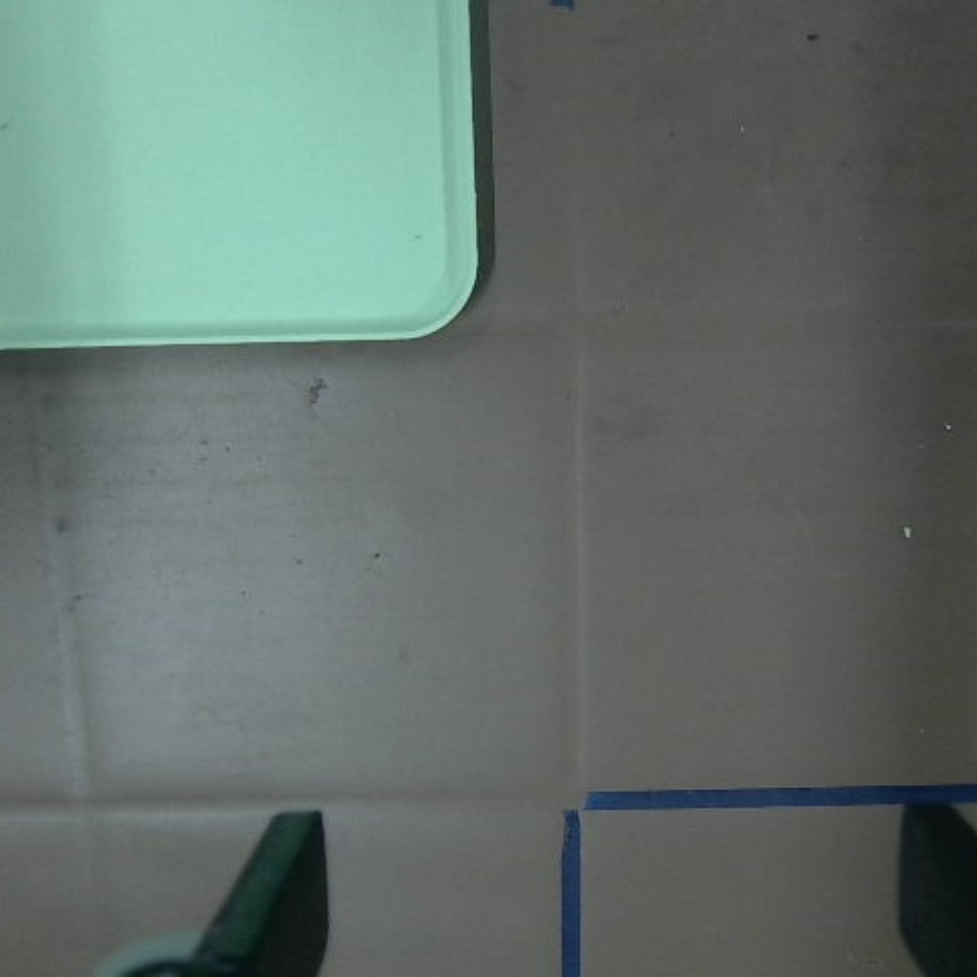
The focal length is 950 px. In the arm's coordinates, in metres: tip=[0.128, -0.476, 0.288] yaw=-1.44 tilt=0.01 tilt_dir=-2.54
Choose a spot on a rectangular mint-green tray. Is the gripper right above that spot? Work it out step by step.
Rectangular mint-green tray: pixel (115, 171)
Where the gripper would land: (564, 543)
Error right in the image ≈ -0.194 m
Error up in the image ≈ 0.173 m
Image right, in the arm's axes = (cos(yaw), sin(yaw)) = (cos(-1.44), sin(-1.44)) = (0.130, -0.991)
Image up, in the arm's axes = (-sin(yaw), cos(yaw)) = (0.991, 0.130)
Move = error right * image right + error up * image up = -0.194 * (0.130, -0.991) + 0.173 * (0.991, 0.130) = (0.146, 0.215) m
New position = tip + move = (0.128, -0.476) + (0.146, 0.215) = (0.274, -0.261) m
Distance to move = sqrt(0.146^2 + 0.215^2) = 0.260 m
Lined up (within 0.02 m)? 0.260 >= 0.02, so no
